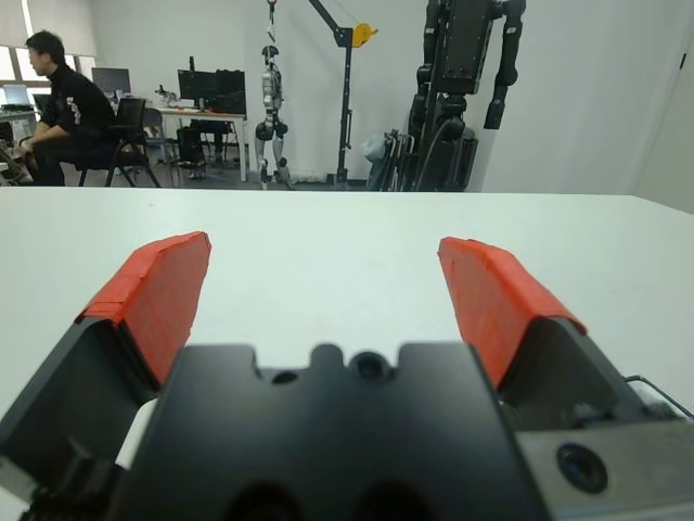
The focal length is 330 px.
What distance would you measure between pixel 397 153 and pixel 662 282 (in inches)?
78.45

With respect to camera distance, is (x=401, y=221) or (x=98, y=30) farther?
(x=98, y=30)

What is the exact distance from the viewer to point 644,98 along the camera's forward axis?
2.172 m

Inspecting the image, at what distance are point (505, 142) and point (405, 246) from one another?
2.481 m

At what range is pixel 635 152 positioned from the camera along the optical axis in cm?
232.7

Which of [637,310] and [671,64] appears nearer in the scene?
[637,310]

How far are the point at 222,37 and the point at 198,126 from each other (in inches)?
34.99

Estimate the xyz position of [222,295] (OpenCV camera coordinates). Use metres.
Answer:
(-0.097, 0.022, 0.305)

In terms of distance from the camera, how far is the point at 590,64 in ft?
6.978

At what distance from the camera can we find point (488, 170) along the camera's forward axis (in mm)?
2477

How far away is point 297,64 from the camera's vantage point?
2721 millimetres

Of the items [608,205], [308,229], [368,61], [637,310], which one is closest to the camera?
[637,310]

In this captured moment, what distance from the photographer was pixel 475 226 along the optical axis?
1.619 feet

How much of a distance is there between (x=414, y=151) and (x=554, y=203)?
166.5 centimetres

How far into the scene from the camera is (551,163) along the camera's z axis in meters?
2.401

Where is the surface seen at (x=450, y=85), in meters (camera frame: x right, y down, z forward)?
(0.678, -1.020, 1.782)

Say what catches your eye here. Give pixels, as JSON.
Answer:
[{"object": "seated person", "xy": [65, 109]}]

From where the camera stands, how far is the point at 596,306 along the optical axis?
31.1 centimetres
